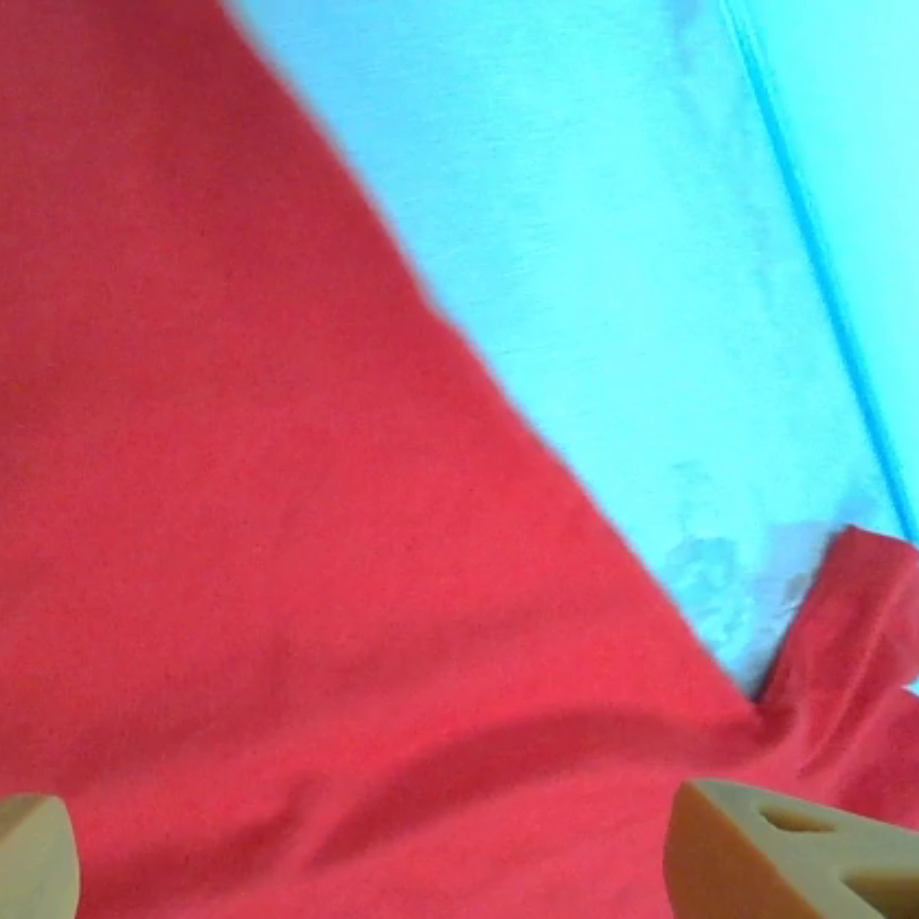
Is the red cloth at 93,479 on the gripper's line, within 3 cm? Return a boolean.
false
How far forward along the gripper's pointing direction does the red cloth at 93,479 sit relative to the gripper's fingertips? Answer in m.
around 0.069 m
